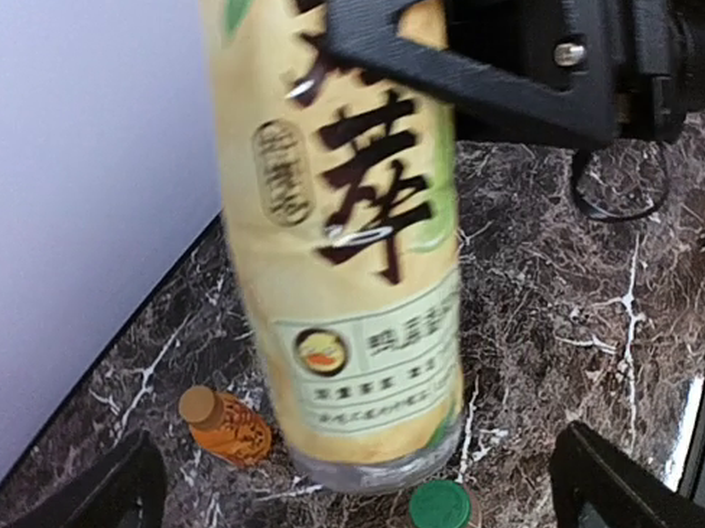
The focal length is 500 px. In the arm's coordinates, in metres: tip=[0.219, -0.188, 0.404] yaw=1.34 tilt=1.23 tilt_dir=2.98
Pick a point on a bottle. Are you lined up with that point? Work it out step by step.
Bottle: at (347, 209)
Going straight down, the gripper lands: below the image
Gap right in the image ≈ 0.003 m
Gap up in the image ≈ 0.050 m
Image right, in the arm's axes = (cos(yaw), sin(yaw)) = (cos(1.34), sin(1.34)) = (0.229, 0.973)
Image up, in the arm's axes = (-sin(yaw), cos(yaw)) = (-0.973, 0.229)
Move = gap right · image right + gap up · image up = 0.003 · (0.229, 0.973) + 0.050 · (-0.973, 0.229) = (-0.048, 0.014) m
Target = tip + move = (0.219, -0.188) + (-0.048, 0.014) = (0.171, -0.174) m
Length of the move = √((-0.048)² + 0.014²) = 0.050 m
Lined up (within 0.02 m)? 0.050 ≥ 0.02, so no
